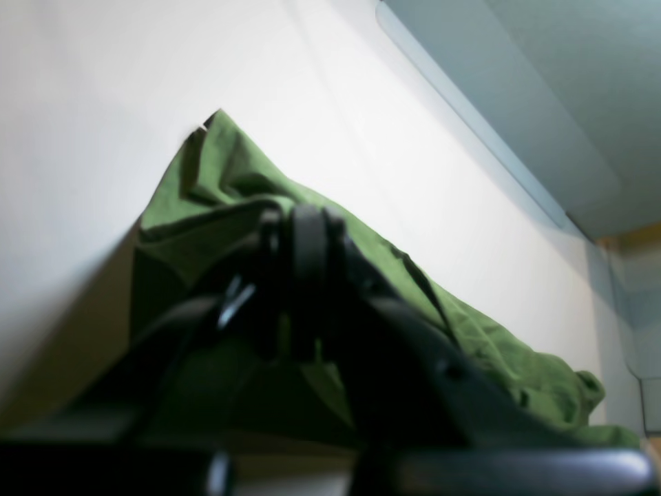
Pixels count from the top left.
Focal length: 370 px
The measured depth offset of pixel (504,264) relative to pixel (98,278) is 33.0 cm.
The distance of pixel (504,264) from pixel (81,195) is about 53.0 cm.
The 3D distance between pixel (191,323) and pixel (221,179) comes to 24.4 cm.
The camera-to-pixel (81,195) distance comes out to 24.2 cm.
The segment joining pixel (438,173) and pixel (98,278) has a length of 44.3 cm.
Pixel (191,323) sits 7.1 cm from the camera.
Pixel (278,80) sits 40.3 cm from the camera.
